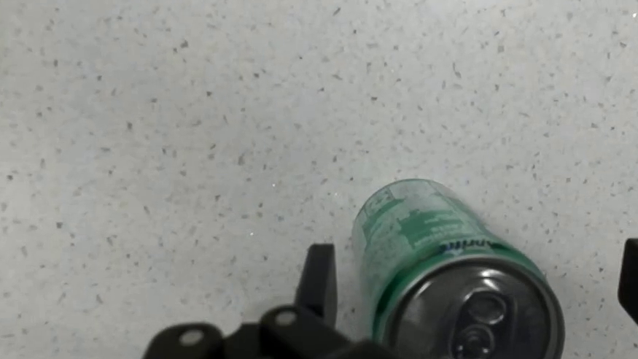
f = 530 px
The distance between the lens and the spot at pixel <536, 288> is 14.5cm.
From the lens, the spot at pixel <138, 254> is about 24.8cm away.
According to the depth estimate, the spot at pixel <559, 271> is 25.3cm from the camera.
